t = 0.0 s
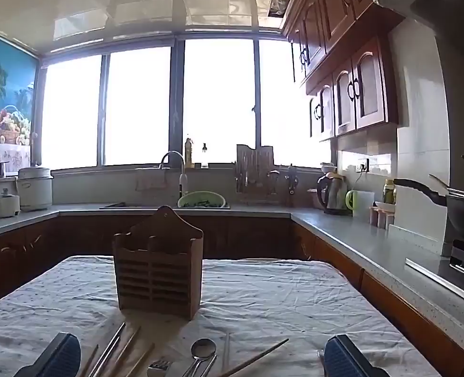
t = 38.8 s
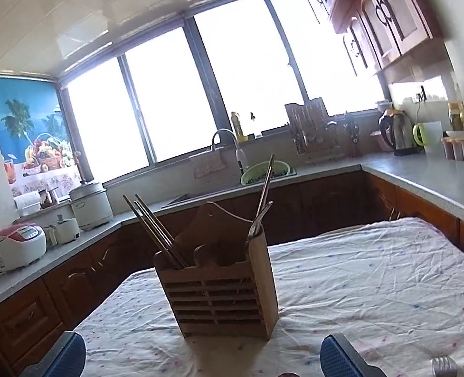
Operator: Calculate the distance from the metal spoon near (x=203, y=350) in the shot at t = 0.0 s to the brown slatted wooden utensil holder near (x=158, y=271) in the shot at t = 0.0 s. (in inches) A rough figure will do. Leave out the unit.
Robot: 7
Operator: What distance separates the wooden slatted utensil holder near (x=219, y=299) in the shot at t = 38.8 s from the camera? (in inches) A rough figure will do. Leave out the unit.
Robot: 15
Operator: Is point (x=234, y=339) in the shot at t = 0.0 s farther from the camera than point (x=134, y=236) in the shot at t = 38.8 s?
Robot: No
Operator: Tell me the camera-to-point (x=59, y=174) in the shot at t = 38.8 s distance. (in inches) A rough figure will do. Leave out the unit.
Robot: 87
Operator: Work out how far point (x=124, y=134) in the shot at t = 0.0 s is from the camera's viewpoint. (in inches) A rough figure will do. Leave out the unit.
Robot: 96
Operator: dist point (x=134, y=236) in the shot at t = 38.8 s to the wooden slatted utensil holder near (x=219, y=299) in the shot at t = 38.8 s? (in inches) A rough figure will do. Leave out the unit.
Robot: 59
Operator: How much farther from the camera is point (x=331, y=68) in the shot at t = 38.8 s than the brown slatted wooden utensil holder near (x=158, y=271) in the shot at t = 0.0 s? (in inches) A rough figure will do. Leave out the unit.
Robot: 63
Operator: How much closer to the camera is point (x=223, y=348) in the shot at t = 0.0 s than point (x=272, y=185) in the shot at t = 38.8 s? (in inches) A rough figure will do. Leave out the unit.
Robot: 46
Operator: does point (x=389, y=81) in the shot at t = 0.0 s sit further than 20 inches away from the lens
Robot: Yes
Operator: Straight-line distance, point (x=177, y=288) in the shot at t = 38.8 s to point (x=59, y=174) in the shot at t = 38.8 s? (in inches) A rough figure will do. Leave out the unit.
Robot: 91
